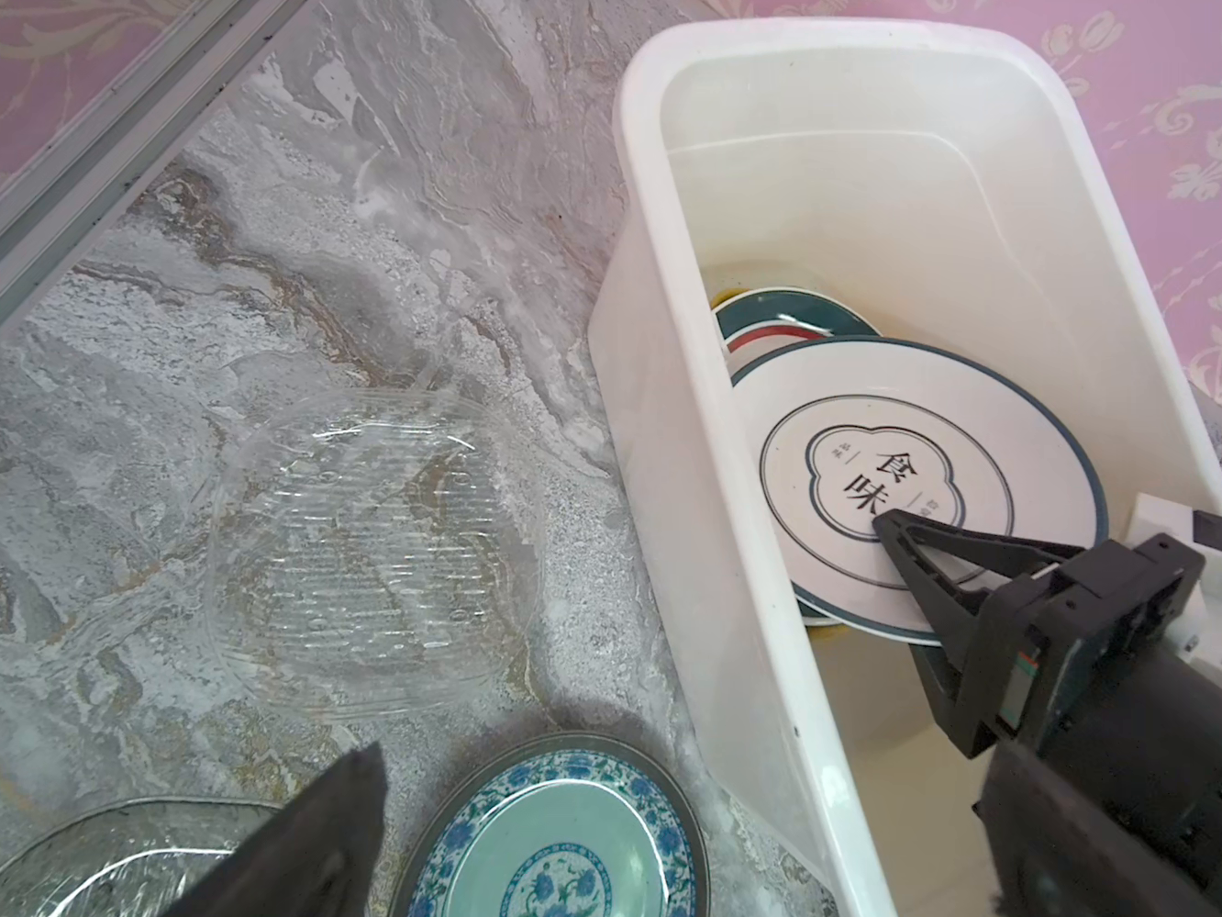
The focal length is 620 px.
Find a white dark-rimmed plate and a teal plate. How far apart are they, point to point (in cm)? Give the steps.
White dark-rimmed plate: pixel (883, 423), depth: about 30.8 cm
Teal plate: pixel (553, 886), depth: about 30.3 cm
Gap across the image: about 26.7 cm
Depth gap = 30.8 - 30.3 = 0.5 cm
Straight-line distance = sqrt(gap across the image^2 + depth gap^2) = sqrt(26.7^2 + 0.5^2) = 26.7 cm
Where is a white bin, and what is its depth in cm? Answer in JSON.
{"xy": [865, 159], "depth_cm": 32.6}
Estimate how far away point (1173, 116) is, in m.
0.416
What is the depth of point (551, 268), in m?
0.376
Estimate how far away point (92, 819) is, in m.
0.252
